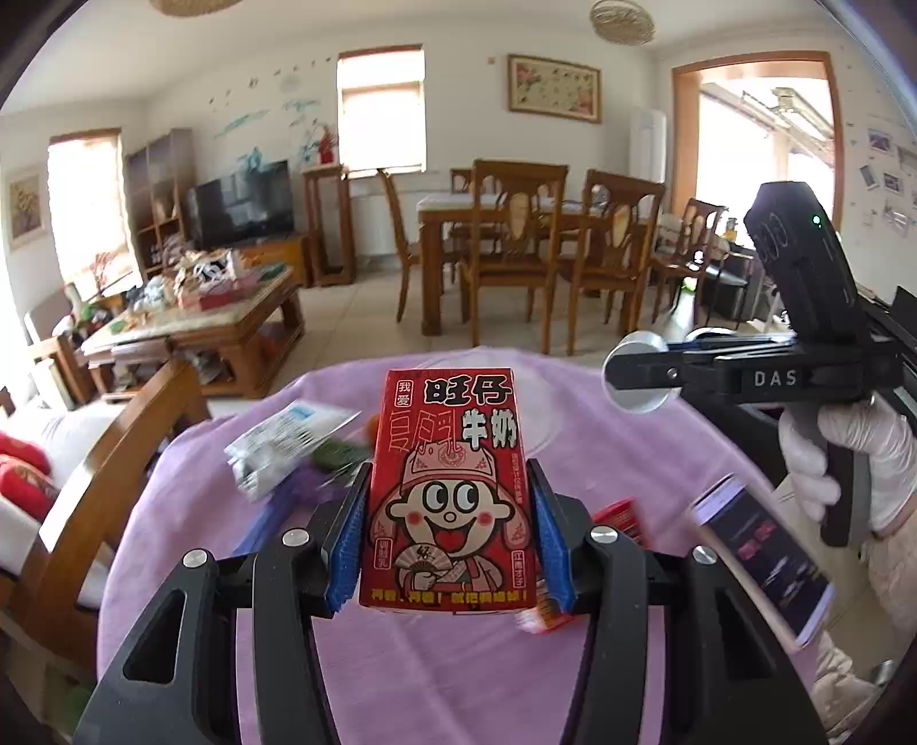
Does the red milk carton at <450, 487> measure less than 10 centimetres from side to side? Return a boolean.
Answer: true
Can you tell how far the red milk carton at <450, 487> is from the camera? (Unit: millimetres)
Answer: about 98 millimetres
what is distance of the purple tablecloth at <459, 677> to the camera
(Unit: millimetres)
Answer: about 146 millimetres
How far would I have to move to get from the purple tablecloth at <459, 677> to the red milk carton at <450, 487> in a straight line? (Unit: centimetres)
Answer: about 14.1 centimetres
